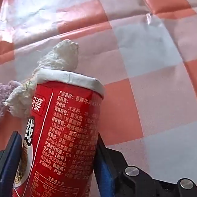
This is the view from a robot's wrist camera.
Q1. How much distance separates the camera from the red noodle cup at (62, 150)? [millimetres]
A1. 87 mm

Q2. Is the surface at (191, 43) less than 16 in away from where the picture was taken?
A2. yes

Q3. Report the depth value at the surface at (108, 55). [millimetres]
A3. 183 mm

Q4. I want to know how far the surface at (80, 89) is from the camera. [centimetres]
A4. 8.9 cm

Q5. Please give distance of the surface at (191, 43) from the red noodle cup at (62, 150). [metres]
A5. 0.165 m

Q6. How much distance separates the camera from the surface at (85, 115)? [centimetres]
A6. 8.9 cm

